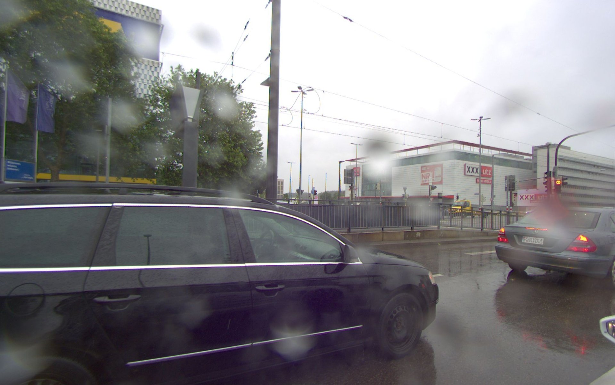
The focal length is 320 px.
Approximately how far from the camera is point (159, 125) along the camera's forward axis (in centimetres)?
3526

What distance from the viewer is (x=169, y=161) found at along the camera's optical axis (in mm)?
34584

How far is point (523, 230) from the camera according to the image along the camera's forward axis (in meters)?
6.12

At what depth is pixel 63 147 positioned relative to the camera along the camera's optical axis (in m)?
34.7

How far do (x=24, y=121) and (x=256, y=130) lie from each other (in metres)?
22.7

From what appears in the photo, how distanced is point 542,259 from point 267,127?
6970 millimetres

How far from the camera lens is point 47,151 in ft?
106

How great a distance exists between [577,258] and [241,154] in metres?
33.5

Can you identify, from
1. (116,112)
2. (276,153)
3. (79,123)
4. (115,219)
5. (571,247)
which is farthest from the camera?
(79,123)

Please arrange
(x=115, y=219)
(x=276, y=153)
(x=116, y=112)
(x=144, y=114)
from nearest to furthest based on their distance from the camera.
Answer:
(x=115, y=219)
(x=276, y=153)
(x=116, y=112)
(x=144, y=114)

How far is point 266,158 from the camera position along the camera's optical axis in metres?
8.91

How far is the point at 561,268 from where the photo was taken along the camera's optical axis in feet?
18.2

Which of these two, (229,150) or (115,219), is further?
(229,150)

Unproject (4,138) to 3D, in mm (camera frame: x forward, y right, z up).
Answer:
(27863, -26965, 4781)

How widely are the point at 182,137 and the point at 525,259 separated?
7.73m

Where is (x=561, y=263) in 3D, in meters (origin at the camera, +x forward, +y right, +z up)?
(5.59, 4.46, -1.16)

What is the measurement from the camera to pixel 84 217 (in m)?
1.84

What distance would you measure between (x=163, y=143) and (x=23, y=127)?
1212cm

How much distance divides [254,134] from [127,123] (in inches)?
574

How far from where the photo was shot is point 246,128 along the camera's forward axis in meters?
37.8

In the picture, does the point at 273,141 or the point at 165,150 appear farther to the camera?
the point at 165,150

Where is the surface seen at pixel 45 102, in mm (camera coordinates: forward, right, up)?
(27126, -22764, 7587)

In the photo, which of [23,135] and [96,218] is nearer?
[96,218]
